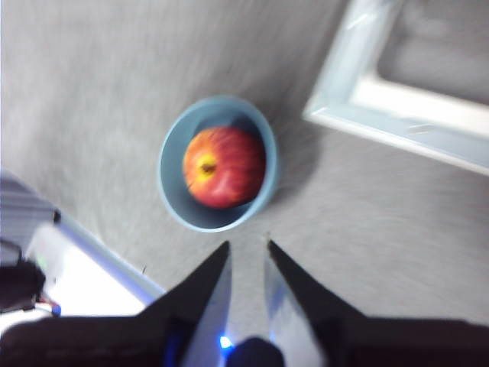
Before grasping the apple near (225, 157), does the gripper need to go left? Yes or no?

yes

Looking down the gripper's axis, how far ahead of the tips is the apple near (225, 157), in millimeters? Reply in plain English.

The remaining forward travel before the fingers are even with the apple near (225, 157) is 163 mm.

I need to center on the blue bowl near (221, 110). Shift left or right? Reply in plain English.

Measured against the claw, the blue bowl near (221, 110) lies left.

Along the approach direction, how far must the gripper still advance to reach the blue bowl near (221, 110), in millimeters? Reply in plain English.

The along-axis distance from the fingertips to the blue bowl near (221, 110) works out to 209 mm.

